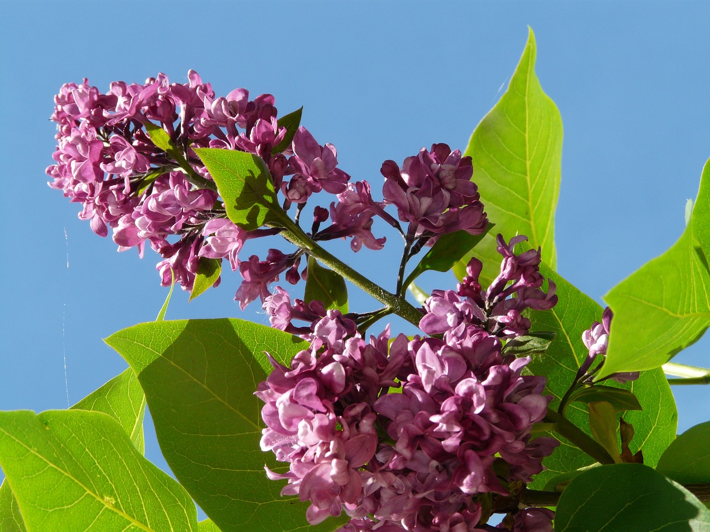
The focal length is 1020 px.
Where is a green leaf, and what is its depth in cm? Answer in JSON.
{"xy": [517, 166], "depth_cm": 37.9}
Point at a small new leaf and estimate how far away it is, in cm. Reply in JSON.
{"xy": [447, 252], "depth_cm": 29.6}
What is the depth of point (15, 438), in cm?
26.8
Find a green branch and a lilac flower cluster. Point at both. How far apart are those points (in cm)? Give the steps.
Green branch: at (346, 270), depth ≈ 28.0 cm
Lilac flower cluster: at (172, 187), depth ≈ 28.9 cm
Offset in the image plane ≈ 5.5 cm
Depth offset = 28.9 − 28.0 = 0.9 cm
Straight-line distance = √(offset in the image plane² + depth offset²) = √(5.5² + 0.9²) = 5.6 cm
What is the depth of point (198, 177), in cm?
29.6
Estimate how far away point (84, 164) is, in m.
0.31
